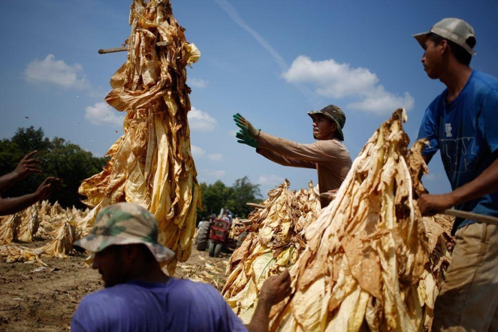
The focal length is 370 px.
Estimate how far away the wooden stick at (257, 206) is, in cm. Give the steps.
Opposite edges: (245, 204), (265, 207)
Physical size ≈ 34.2 cm
Apparent size = √((265 - 245)² + (207 - 204)²) = 20 px
Distance from the camera = focal length × physical size / apparent size = 370 × 34.2 / 20 = 632.7 cm
